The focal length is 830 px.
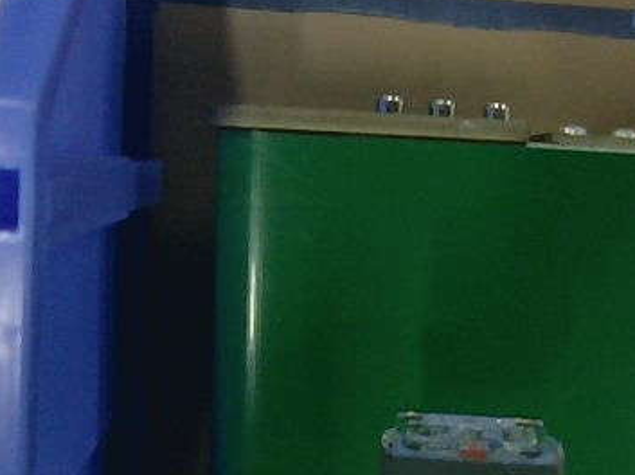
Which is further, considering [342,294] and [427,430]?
[342,294]

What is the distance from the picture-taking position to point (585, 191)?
0.212 m

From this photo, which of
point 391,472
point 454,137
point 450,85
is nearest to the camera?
point 391,472

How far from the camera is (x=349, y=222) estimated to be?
0.699ft

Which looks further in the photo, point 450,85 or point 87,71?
point 450,85

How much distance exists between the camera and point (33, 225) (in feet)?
0.519

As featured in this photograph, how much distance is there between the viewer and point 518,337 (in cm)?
21.5

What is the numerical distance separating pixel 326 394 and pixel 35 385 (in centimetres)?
7.9

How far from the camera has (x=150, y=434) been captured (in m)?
0.282

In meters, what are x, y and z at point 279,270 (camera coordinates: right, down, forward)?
(-0.009, 0.009, 0.214)

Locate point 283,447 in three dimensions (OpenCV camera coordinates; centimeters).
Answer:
(-0.9, 5.5, 21.8)

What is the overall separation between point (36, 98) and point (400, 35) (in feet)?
0.473

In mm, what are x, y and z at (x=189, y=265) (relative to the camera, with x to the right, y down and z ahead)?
(-41, 9, 277)

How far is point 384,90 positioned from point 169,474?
146 millimetres

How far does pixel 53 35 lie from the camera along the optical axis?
0.542 ft

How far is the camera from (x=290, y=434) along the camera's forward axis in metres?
0.217

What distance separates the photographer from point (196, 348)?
0.279 m

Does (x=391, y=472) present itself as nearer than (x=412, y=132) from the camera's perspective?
Yes

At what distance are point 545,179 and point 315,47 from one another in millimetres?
96

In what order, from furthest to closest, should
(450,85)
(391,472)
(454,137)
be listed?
1. (450,85)
2. (454,137)
3. (391,472)

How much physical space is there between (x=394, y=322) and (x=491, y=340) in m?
0.026

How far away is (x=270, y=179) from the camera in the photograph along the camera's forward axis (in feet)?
0.695

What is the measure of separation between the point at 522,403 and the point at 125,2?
0.169 m
